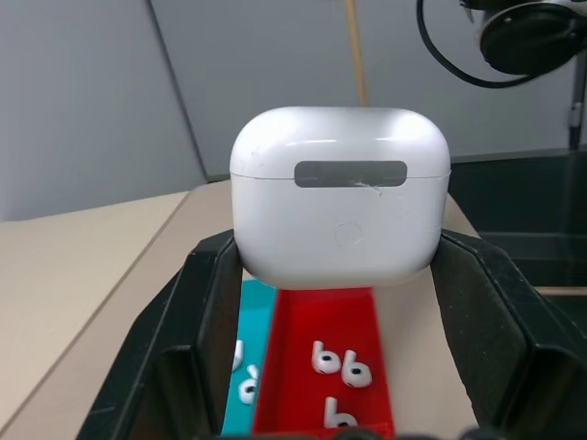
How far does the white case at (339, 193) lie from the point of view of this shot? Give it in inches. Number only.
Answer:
3
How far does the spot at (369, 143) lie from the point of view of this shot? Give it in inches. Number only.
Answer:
3
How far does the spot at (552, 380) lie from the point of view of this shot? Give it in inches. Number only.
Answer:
2
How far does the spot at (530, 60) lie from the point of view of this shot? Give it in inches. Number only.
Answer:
10
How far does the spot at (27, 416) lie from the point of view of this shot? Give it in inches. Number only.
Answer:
11
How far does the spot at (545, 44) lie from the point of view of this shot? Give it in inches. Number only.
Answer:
10
